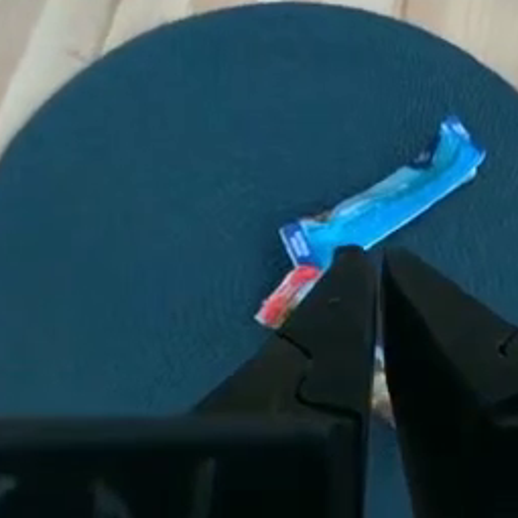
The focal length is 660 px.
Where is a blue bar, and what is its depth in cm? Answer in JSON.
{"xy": [384, 206], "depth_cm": 37.5}
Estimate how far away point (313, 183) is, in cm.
39.6
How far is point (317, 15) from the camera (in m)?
0.442
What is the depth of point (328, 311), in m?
0.079
